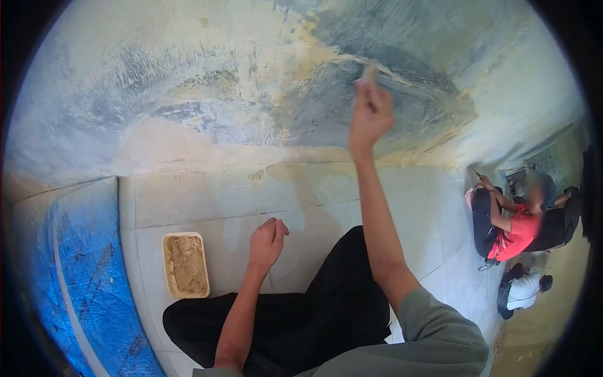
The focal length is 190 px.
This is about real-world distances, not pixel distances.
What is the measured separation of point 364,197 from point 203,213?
0.426m

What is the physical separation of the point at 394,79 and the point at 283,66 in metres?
0.218

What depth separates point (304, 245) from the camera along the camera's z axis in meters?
0.561

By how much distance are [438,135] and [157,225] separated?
995 mm

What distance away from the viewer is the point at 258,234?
41.7cm

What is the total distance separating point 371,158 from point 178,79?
35.9 centimetres

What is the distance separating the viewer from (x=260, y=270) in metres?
0.387

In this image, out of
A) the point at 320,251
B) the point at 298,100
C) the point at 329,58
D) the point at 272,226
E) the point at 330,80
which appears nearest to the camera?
the point at 329,58

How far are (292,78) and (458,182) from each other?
119.8 cm

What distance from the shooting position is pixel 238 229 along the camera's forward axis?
53.0 cm

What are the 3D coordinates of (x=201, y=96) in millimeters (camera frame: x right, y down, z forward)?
(-171, -169, 278)

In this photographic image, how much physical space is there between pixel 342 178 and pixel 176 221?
563mm

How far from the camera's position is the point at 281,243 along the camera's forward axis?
412 millimetres

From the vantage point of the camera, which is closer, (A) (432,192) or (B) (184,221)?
(B) (184,221)

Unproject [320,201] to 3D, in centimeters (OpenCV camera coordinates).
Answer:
(6.9, 2.8, 62.0)

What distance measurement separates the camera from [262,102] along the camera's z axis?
33.2 cm

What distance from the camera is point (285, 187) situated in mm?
606

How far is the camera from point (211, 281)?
1.612ft

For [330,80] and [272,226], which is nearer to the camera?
[330,80]

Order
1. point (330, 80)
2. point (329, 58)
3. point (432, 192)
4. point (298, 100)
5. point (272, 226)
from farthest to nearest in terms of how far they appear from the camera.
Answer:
point (432, 192), point (272, 226), point (298, 100), point (330, 80), point (329, 58)

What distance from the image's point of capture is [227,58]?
21.7 cm

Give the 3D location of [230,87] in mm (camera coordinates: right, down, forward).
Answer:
(-116, -178, 277)

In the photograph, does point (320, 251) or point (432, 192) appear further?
point (432, 192)
